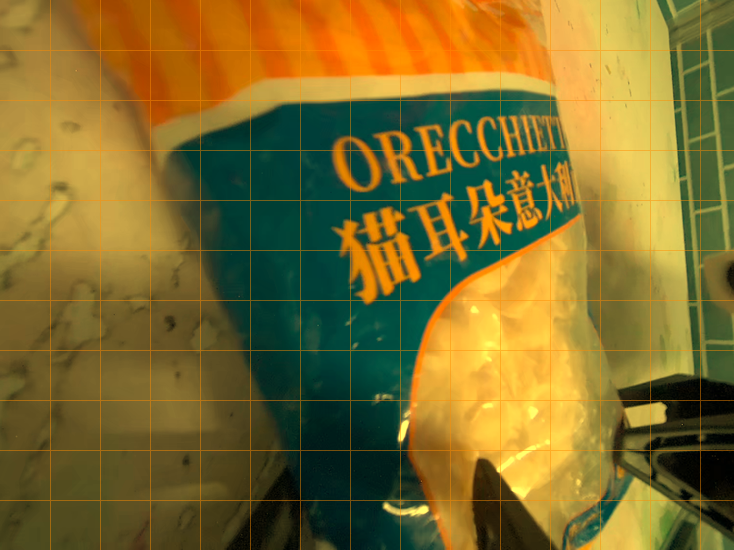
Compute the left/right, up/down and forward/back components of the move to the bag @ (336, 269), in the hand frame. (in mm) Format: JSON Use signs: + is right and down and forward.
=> {"right_mm": -11, "down_mm": -57, "forward_mm": 7}
